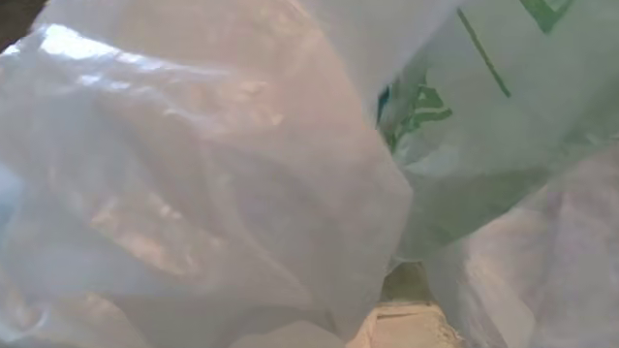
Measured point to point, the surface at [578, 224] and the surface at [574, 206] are 31 mm apart.
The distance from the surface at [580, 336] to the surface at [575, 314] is 32 mm.
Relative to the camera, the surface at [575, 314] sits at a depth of 848 mm.
